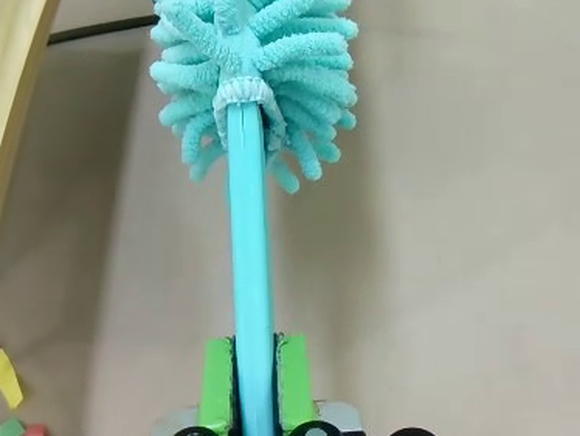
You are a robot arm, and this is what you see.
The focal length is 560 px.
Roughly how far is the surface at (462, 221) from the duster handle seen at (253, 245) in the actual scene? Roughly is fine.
28 cm
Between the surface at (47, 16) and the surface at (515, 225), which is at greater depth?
The surface at (515, 225)
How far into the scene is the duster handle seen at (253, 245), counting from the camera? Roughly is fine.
14 cm
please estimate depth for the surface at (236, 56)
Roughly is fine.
15 cm
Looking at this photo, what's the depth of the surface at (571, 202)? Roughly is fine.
37 cm
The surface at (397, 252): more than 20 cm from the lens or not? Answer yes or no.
Yes
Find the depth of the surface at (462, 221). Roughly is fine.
38 cm
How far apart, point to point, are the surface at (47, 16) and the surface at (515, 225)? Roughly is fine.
34 cm
